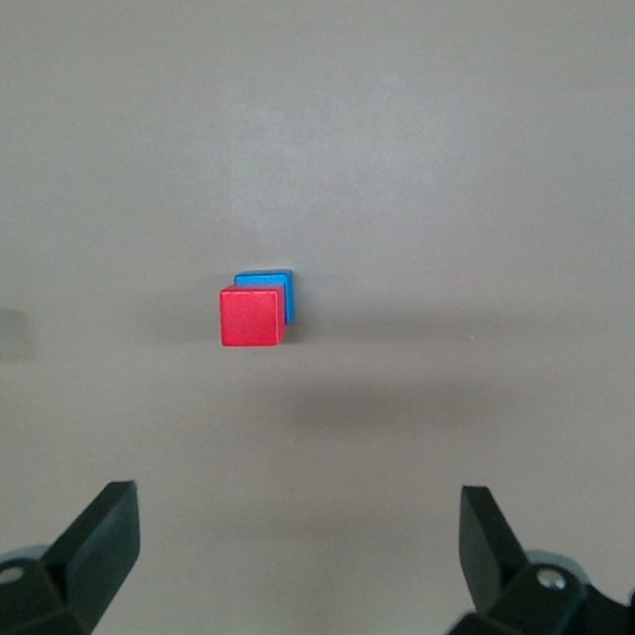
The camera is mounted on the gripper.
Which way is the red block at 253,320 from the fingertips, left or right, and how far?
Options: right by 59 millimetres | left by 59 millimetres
left by 59 millimetres
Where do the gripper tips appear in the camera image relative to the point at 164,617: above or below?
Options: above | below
above
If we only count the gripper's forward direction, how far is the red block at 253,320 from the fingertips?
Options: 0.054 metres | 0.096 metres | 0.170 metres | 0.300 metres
0.300 metres
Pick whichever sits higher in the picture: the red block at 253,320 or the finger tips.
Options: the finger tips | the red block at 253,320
the red block at 253,320
